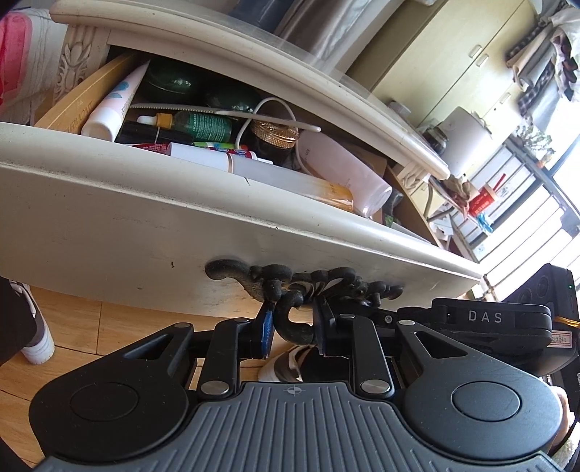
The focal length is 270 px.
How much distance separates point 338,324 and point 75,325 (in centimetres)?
64.3

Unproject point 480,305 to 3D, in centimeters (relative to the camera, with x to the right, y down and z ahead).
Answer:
(9.6, 3.2, 11.6)

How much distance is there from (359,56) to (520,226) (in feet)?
4.992

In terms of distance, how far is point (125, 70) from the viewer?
195mm

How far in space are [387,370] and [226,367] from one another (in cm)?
4.5

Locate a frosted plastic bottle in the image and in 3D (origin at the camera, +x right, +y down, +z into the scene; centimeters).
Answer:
(341,171), at (4.8, -7.6, 27.9)

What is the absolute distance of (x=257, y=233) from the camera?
0.371 ft

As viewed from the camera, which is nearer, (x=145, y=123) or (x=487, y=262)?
(x=145, y=123)

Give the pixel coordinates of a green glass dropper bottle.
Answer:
(203,125)

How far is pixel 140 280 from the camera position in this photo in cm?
12.1

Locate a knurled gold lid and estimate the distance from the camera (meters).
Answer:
(276, 133), 0.257 meters

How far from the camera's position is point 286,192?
4.55 inches

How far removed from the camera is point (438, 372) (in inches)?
2.44

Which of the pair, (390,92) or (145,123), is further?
(390,92)

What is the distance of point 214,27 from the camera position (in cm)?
17.5

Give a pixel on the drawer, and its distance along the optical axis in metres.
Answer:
(145, 225), 0.095 metres

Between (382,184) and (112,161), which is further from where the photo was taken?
(382,184)

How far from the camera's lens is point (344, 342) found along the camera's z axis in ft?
0.329

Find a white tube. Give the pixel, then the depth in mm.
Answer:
(116, 104), 162 mm

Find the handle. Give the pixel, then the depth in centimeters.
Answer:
[290, 291], 14.0 centimeters

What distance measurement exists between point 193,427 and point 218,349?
33 millimetres

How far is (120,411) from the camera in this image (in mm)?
45

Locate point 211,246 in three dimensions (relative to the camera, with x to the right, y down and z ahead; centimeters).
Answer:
(-3.6, 0.1, 11.4)
